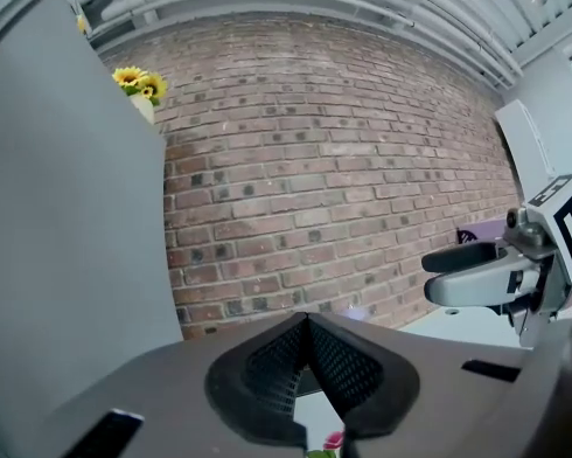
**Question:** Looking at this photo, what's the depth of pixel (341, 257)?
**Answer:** roughly 0.550 m

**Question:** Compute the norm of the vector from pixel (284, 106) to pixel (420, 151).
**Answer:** roughly 0.632 m

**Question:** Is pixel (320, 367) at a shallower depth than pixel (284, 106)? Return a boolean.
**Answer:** true

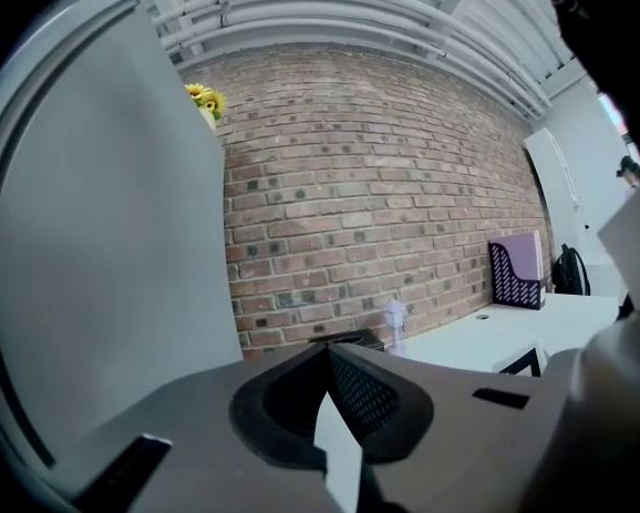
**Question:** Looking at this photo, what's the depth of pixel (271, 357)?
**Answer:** roughly 0.086 m

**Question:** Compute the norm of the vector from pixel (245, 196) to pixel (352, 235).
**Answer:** roughly 0.401 m

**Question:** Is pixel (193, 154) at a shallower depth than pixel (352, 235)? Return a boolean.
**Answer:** true

